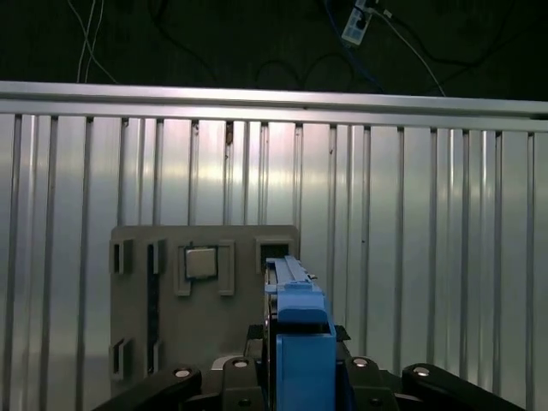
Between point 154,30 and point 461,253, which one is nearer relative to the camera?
point 461,253

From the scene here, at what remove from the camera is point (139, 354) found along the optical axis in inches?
14.62

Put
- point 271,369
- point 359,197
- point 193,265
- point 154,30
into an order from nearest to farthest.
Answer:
point 271,369
point 193,265
point 359,197
point 154,30

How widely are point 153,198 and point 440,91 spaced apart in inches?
49.36

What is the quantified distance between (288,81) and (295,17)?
0.240 meters

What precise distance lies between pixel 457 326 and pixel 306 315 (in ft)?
1.171

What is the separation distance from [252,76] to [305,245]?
39.36 inches

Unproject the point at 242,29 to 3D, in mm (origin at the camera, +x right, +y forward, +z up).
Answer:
(-107, 1233, 657)

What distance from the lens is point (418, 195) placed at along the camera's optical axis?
397mm

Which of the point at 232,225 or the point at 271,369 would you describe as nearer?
the point at 271,369

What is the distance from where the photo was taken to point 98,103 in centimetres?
38.7

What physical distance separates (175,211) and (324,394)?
1.004 feet

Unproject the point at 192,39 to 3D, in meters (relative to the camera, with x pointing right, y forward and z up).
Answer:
(-0.290, 1.226, 0.616)

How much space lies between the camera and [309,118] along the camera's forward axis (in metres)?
0.393

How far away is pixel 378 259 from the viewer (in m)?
0.393

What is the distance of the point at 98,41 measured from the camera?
121.6 centimetres

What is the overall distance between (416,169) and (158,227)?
304 mm

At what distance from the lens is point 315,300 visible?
122 millimetres

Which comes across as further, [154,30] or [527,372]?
[154,30]

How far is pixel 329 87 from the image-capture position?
124.9 centimetres

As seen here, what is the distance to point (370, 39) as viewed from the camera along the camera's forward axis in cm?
125.8

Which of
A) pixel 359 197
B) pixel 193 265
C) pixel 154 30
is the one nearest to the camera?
pixel 193 265

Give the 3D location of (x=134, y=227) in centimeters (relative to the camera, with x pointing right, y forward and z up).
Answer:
(-15.2, 37.5, -2.0)
